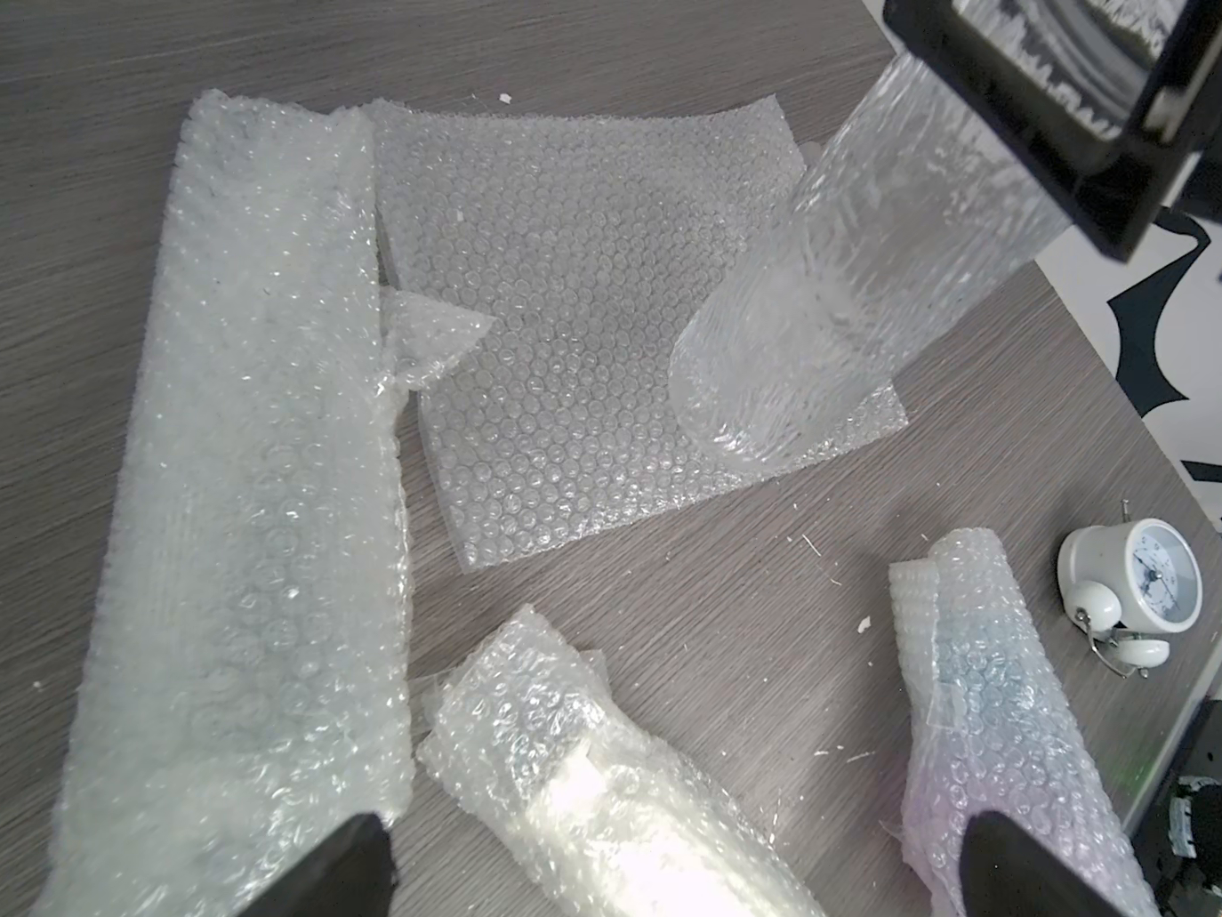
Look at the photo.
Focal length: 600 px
1. Looking at the picture, what's the actual width of the white alarm clock in centimetres? Number only.
9.6
2. what is distance of the white alarm clock to the camera
Use centimetres. Number only.
39.9
